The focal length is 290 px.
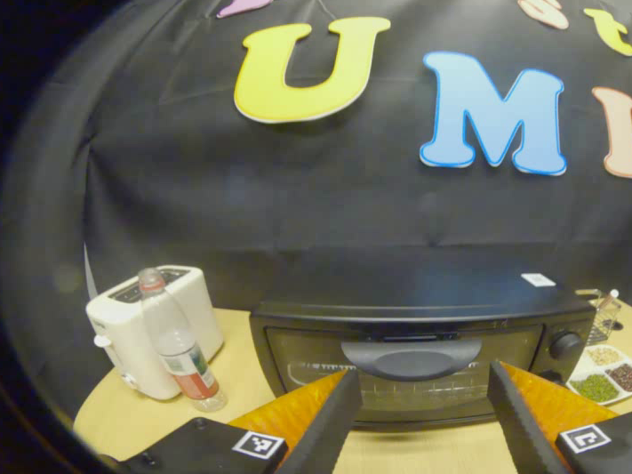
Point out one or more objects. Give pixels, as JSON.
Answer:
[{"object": "plastic bottle", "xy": [178, 342]}, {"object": "black electric oven", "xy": [415, 347]}]

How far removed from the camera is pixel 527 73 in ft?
1.507

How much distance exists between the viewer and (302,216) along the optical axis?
62.4cm

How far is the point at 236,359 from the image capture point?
471 millimetres

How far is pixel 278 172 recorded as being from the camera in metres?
0.611

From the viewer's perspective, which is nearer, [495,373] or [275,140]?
[495,373]

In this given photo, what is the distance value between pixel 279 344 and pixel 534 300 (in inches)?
9.74

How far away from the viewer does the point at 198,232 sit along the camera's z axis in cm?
66.5

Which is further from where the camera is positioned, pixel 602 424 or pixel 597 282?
pixel 597 282

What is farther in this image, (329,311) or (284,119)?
(284,119)

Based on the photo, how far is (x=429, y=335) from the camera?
0.676ft

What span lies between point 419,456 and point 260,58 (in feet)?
2.942

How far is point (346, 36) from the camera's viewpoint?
0.532 meters

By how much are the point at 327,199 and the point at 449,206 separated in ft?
0.868

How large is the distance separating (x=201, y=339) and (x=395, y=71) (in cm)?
72.0

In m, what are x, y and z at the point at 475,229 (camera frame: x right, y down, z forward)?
(0.344, -0.020, 0.549)

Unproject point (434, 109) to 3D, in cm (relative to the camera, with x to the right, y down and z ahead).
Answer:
(23.6, -32.5, 53.2)

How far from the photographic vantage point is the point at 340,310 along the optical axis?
0.782 ft
